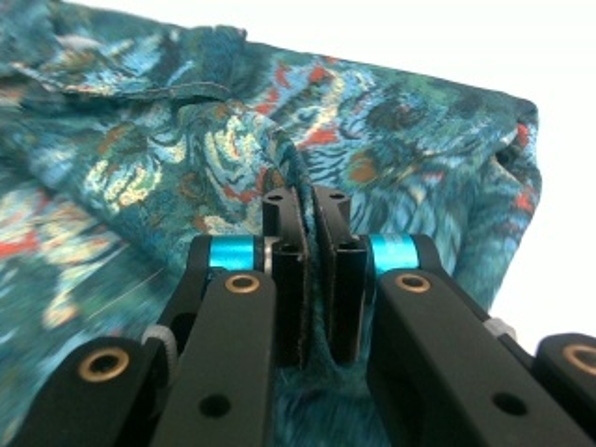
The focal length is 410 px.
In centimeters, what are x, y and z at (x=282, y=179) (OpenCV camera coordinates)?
(-0.5, -1.4, 13.3)

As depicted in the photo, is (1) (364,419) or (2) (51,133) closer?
(1) (364,419)

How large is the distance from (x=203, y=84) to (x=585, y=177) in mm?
170

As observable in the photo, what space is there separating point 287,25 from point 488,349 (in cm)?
24.5

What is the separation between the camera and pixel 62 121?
0.189 meters

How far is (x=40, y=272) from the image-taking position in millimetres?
147

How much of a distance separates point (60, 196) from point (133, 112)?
0.171 feet

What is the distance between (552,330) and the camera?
0.438 feet

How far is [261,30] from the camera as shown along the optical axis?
253 millimetres

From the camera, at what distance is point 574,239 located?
0.153 metres

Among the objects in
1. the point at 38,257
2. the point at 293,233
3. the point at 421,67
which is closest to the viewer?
the point at 293,233

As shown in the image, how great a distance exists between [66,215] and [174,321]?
0.128 m

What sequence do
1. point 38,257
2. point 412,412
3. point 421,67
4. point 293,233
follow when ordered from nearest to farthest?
point 412,412, point 293,233, point 38,257, point 421,67

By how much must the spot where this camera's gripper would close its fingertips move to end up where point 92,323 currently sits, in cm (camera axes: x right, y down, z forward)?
(-6.5, 2.6, 1.3)

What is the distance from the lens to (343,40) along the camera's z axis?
239 millimetres

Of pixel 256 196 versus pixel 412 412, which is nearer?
pixel 412 412

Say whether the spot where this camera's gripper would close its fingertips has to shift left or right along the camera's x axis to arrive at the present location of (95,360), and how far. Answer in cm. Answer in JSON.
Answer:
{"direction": "left", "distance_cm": 2.7}

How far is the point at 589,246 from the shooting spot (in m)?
0.151

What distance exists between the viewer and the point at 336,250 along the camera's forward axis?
0.082 meters

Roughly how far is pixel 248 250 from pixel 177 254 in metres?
0.057

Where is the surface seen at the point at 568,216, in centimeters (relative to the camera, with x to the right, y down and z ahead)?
(10.0, -0.2, 15.8)

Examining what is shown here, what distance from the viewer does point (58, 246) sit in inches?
6.15

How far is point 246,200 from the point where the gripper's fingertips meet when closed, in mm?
35

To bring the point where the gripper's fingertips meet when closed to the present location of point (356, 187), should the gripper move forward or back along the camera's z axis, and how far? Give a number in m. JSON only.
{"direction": "forward", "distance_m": 0.030}

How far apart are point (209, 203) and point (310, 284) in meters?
0.070

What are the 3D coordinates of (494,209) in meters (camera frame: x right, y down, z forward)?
(0.061, -0.004, 0.132)

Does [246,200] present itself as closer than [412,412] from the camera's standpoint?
No
